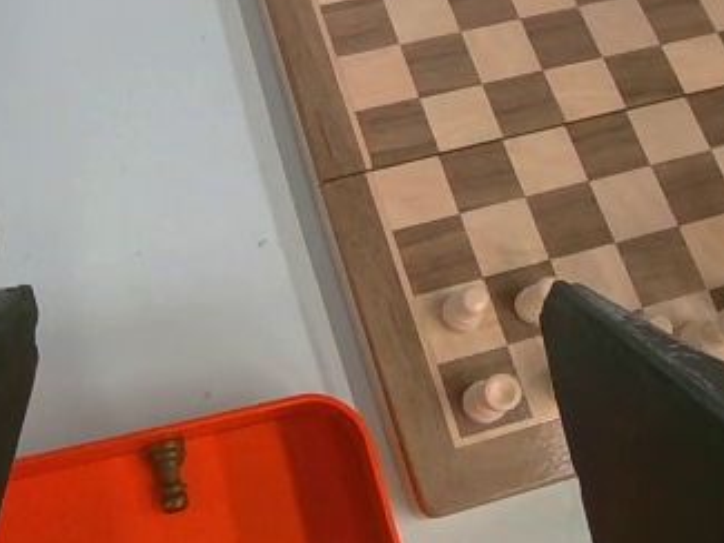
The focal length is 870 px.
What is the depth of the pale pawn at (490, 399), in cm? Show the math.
Real span ~ 2.4 cm
Edge pixels: (465, 412), (519, 385)
Span in pixels = sqrt((519 - 465)**2 + (412 - 385)**2) = 60 px
Depth = focal length * real span / span in pixels = 870 * 2.4 / 60 = 34.8 cm
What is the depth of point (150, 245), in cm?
39.1
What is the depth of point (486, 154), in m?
0.39
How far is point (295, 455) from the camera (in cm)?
35.7
